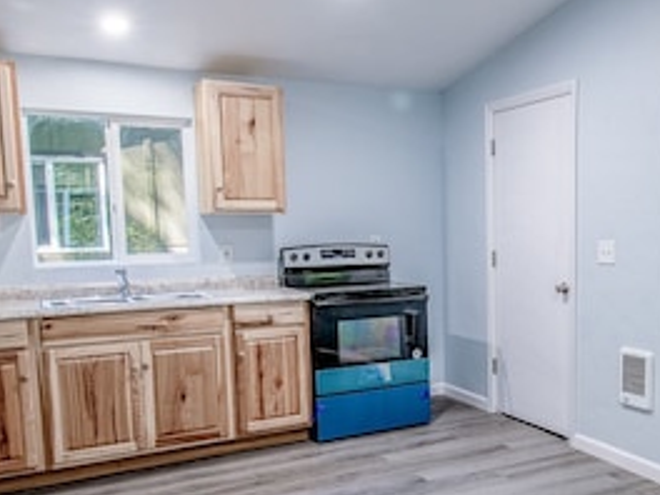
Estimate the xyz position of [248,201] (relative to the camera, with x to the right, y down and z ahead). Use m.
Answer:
(-0.45, -0.27, 4.49)

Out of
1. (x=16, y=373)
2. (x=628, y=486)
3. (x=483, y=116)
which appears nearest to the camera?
(x=628, y=486)

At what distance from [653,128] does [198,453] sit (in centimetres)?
306

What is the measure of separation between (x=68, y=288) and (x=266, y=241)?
1180mm

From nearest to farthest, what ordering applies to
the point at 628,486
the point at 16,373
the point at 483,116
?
1. the point at 628,486
2. the point at 16,373
3. the point at 483,116

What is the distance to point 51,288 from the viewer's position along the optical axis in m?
4.35

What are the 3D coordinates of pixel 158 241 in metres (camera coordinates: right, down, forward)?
(-1.01, -0.02, 4.68)

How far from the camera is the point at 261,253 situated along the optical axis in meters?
4.81

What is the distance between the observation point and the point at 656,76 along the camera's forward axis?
10.6 ft

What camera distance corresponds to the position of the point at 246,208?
448cm

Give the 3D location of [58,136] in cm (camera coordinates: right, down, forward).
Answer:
(-154, -64, 464)

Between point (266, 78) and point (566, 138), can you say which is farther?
point (266, 78)

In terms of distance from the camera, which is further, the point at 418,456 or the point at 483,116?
the point at 483,116

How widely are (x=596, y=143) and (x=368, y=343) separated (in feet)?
6.05

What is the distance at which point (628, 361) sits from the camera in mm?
3377

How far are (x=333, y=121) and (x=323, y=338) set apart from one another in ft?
5.18

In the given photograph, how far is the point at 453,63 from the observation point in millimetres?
4701

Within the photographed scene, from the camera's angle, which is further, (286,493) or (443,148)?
(443,148)

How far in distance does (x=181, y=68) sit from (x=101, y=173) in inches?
31.3

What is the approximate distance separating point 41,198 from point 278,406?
183 centimetres

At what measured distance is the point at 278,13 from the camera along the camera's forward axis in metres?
3.96

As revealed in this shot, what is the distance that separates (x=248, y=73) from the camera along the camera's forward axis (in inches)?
187

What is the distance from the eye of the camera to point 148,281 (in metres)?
4.55
